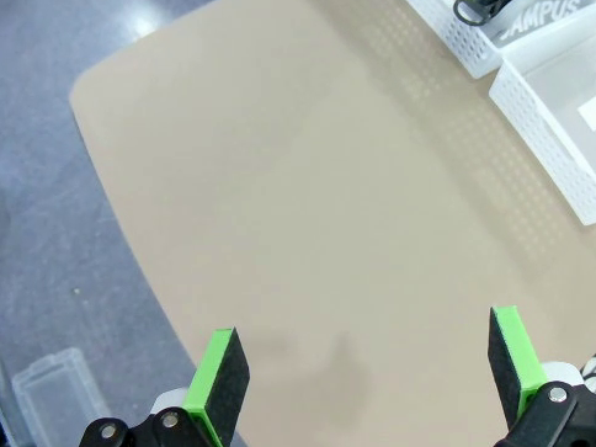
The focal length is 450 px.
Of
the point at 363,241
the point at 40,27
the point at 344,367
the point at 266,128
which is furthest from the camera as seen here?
the point at 40,27

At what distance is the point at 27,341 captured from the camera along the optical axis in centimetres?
126.5

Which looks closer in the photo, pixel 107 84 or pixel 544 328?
pixel 544 328

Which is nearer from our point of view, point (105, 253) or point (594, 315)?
point (594, 315)

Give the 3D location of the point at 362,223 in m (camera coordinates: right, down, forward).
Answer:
(0.064, 0.000, 0.440)

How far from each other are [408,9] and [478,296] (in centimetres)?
35.9

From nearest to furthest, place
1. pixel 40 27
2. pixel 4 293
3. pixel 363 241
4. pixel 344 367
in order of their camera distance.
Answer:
pixel 344 367
pixel 363 241
pixel 4 293
pixel 40 27

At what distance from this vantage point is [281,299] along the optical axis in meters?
0.421

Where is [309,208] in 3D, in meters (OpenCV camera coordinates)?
(0.012, -0.015, 0.444)

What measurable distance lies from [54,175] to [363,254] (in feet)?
4.472

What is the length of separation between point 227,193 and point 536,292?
338mm

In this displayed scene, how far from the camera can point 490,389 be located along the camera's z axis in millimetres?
395

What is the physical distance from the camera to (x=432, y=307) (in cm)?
41.8

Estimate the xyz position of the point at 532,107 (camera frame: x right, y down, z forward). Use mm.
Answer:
(243, -120, 410)

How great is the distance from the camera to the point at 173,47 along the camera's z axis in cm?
49.3

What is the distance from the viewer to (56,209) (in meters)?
1.383

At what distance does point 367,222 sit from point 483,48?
0.227 metres

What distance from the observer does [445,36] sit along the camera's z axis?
482 mm

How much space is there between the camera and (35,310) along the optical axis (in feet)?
4.241

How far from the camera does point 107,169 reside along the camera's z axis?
0.454 meters

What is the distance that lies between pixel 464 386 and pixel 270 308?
0.673 feet

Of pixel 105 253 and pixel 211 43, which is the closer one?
pixel 211 43

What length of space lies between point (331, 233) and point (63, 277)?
1.209m
